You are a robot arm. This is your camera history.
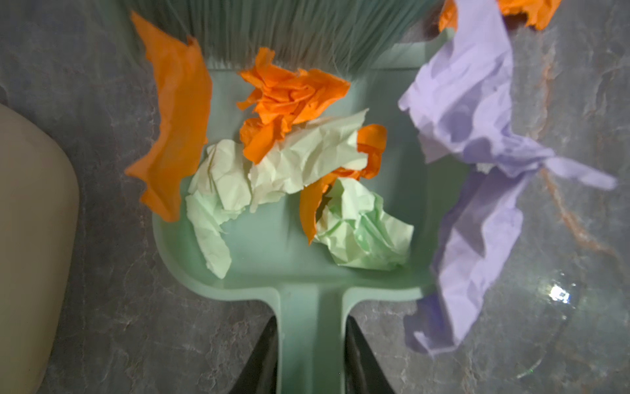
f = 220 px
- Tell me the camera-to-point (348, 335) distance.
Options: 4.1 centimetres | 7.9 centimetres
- 7.9 centimetres
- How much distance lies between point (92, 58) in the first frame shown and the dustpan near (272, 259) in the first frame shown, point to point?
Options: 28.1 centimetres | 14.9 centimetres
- 14.9 centimetres
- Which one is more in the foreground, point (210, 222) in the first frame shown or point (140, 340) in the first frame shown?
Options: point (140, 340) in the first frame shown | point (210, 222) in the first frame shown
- point (210, 222) in the first frame shown
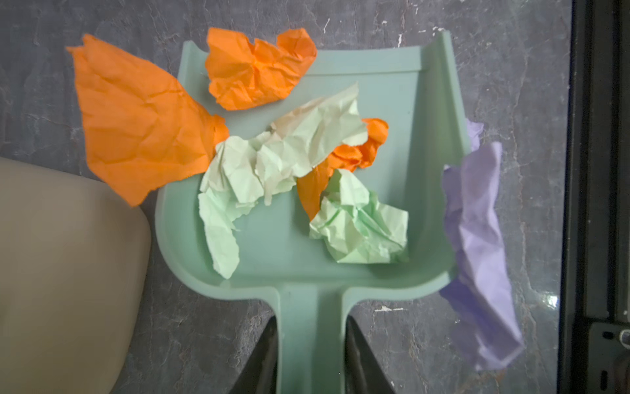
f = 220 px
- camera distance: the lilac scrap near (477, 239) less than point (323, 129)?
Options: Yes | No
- Yes
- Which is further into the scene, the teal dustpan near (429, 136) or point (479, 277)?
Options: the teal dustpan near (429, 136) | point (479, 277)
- the teal dustpan near (429, 136)
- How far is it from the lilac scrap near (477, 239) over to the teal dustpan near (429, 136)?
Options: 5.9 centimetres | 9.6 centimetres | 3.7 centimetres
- 5.9 centimetres
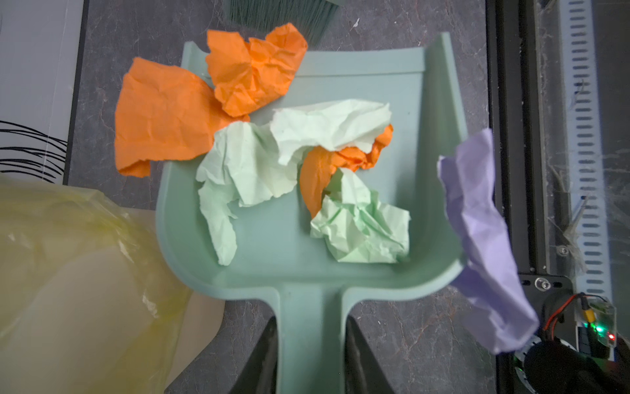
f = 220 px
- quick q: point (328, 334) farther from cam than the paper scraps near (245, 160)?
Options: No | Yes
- No
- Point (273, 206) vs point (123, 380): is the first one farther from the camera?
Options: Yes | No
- No
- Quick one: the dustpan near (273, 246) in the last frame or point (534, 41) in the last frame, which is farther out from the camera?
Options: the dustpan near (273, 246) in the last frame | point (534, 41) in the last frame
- point (534, 41) in the last frame
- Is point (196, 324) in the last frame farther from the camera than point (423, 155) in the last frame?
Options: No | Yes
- Yes
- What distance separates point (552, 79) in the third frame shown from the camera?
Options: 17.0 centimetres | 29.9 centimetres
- 29.9 centimetres
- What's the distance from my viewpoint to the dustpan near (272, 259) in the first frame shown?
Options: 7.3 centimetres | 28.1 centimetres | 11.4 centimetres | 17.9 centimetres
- 11.4 centimetres
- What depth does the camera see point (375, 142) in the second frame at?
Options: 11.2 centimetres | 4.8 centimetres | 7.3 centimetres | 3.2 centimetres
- 11.2 centimetres
